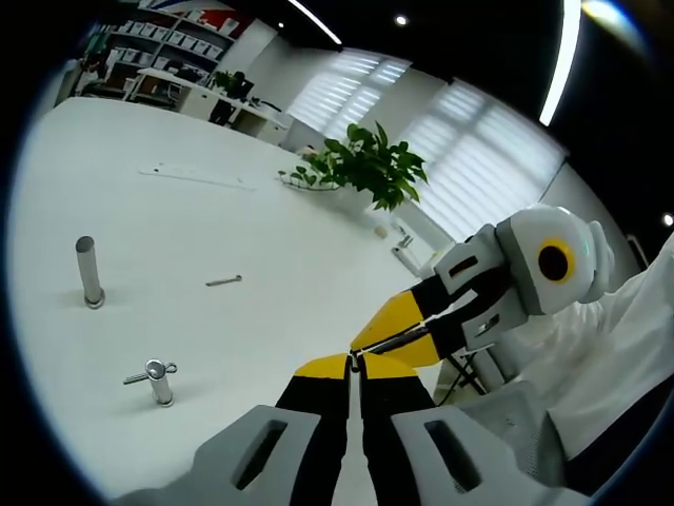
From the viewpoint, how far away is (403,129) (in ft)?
7.831

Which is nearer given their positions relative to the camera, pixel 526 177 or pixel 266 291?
pixel 266 291

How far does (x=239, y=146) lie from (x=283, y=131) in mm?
2464

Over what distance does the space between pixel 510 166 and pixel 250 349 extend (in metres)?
2.709

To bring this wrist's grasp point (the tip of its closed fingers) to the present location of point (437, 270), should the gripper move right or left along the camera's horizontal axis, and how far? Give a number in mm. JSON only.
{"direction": "right", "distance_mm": 51}

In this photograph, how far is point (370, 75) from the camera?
2.586m

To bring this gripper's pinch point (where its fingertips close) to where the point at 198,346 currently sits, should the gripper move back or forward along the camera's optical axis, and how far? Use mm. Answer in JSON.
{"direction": "forward", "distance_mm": 42}

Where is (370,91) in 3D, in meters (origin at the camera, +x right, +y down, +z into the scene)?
(0.276, -2.431, 2.595)

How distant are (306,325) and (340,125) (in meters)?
3.214

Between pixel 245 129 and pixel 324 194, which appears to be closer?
pixel 324 194

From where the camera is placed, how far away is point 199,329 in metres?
0.170

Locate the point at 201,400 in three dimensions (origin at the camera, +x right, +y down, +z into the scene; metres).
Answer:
(-0.121, 0.115, 0.122)

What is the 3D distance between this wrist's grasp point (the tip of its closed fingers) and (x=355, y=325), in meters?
0.233

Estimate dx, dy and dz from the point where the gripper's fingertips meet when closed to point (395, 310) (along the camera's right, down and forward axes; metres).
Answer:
(0.022, -0.028, 0.009)

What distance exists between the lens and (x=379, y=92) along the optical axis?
252.5 centimetres

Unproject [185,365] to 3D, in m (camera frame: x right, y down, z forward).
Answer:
(-0.141, 0.092, 0.135)

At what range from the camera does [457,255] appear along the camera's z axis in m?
0.136

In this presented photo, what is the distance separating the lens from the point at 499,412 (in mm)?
195

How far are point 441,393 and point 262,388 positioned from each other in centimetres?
187.5

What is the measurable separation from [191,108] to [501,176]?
355.4cm

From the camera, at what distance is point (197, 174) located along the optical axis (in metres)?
0.360

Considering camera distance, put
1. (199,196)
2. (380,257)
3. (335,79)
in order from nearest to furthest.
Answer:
(199,196)
(380,257)
(335,79)

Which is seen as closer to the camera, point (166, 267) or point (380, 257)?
point (166, 267)

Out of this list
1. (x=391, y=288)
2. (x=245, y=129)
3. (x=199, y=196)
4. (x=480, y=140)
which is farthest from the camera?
(x=245, y=129)

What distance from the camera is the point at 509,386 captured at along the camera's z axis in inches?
8.89

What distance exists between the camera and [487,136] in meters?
1.927

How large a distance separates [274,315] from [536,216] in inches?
10.81
